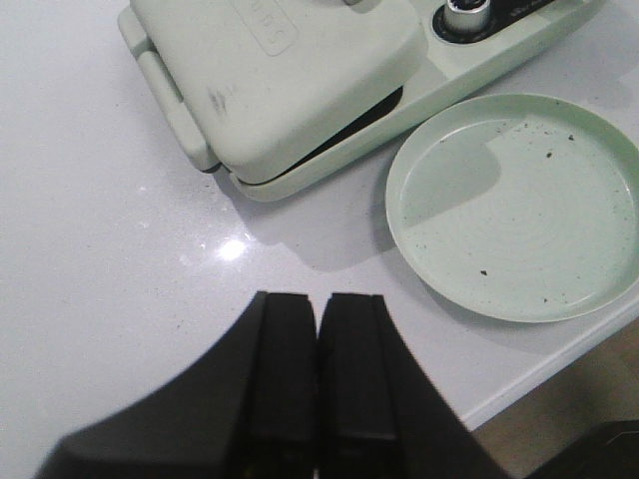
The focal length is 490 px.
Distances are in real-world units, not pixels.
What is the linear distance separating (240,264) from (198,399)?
1.055ft

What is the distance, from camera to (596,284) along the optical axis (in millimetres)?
327

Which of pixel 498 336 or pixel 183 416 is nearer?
pixel 183 416

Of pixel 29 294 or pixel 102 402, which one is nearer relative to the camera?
pixel 102 402

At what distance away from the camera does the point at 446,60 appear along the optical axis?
0.368 m

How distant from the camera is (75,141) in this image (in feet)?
1.583

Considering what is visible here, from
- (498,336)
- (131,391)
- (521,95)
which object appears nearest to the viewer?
(498,336)

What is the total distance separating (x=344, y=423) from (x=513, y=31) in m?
0.368

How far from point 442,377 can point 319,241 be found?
0.133 meters

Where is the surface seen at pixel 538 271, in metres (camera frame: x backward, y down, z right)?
(-0.339, 0.038, 0.150)

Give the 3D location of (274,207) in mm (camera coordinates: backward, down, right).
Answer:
(-408, -9, -39)

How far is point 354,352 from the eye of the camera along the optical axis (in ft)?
0.291

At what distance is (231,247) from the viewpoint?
0.397 m

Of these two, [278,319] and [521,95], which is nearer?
[278,319]

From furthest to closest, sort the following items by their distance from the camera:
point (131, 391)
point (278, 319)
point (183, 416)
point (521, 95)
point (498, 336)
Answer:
point (521, 95), point (131, 391), point (498, 336), point (278, 319), point (183, 416)

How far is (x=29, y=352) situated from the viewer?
0.385 meters

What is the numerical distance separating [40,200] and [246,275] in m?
0.222

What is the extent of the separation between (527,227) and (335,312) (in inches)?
11.46

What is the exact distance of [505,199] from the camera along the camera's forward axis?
0.367 metres

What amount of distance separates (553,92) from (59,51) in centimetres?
51.3

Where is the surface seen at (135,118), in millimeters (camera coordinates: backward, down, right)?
(-483, -97, -182)

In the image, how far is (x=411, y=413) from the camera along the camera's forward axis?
0.073 meters

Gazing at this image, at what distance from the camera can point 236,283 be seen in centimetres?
38.2
